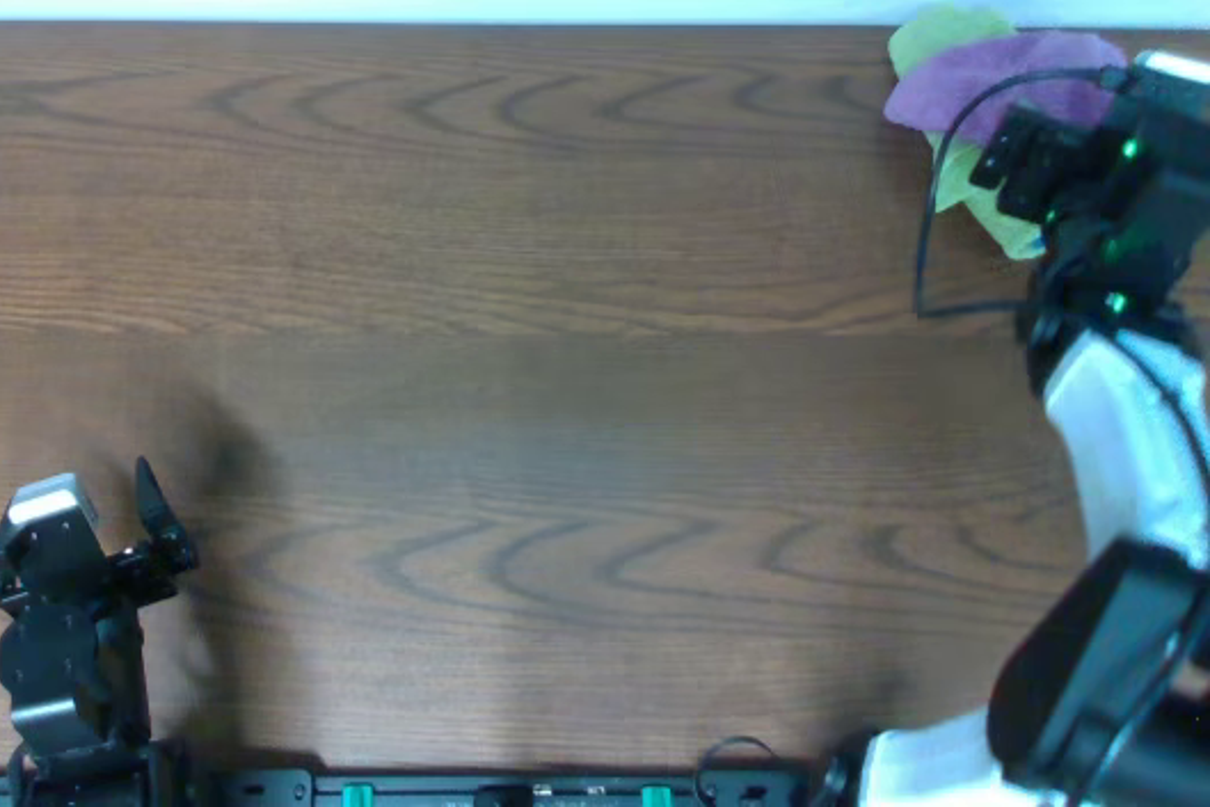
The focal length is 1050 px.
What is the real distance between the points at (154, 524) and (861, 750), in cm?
49.9
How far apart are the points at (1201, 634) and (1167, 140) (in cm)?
28.6
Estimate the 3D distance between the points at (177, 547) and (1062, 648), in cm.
54.1
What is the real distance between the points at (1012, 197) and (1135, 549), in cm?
37.5
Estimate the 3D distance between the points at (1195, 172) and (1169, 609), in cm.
27.4
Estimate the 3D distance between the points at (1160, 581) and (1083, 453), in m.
0.135
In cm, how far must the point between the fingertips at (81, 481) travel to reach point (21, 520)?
4.9
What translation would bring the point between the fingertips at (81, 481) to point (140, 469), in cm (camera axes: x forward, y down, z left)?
-1.3, -0.9, -4.8
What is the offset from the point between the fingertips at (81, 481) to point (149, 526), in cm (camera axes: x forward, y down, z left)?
-5.4, 2.7, -6.8
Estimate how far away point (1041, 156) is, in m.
0.708
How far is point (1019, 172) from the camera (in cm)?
72.1
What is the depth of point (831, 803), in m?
0.705
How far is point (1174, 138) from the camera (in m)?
0.586
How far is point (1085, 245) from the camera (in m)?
0.640
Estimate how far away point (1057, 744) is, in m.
0.445
